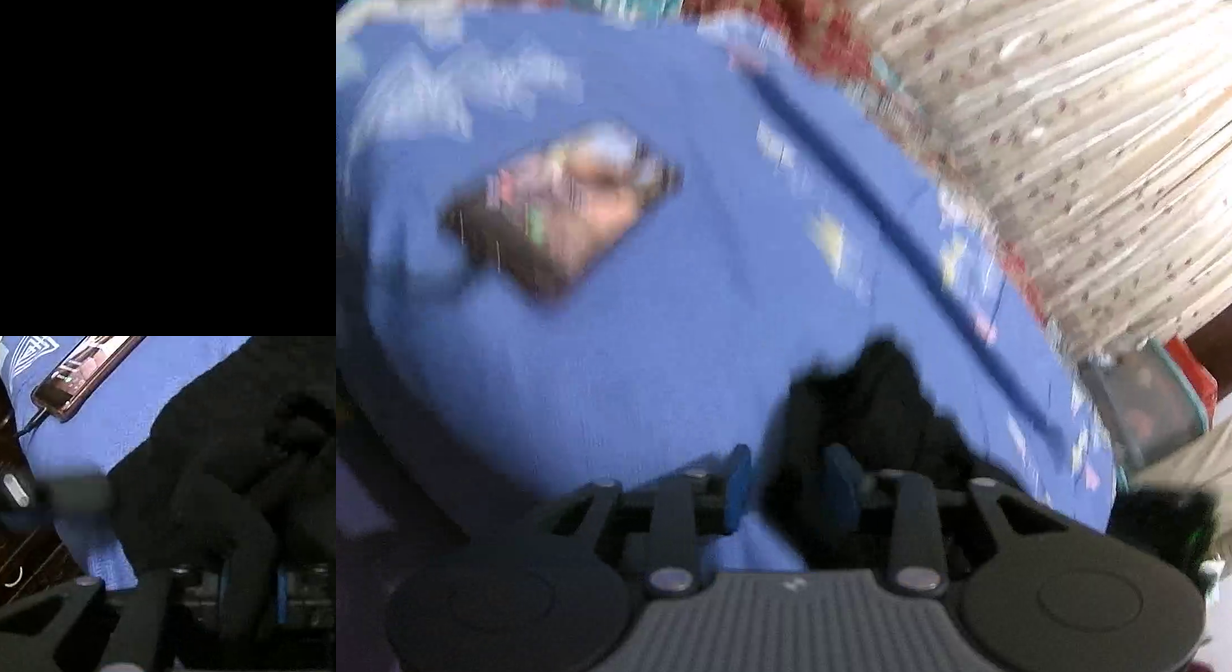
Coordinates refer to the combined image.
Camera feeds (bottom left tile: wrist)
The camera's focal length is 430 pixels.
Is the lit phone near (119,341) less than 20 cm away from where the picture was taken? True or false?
false
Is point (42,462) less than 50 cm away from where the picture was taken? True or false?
true
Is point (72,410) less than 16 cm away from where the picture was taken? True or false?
false
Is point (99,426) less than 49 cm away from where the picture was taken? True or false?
true
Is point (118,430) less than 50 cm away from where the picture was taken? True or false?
true
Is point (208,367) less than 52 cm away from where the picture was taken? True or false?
true
